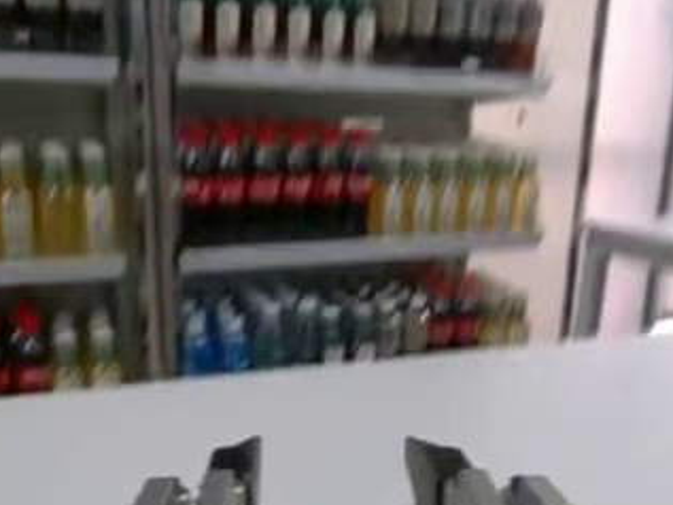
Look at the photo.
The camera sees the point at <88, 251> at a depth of 1.19m.
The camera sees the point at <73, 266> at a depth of 1.14m.
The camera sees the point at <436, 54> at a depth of 1.39m.
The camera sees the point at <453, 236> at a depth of 1.42m.
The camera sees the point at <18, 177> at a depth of 1.11m.
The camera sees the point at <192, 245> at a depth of 1.21m.
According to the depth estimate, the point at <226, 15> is 1.22m from the camera.
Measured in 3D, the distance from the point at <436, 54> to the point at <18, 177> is 0.81m.
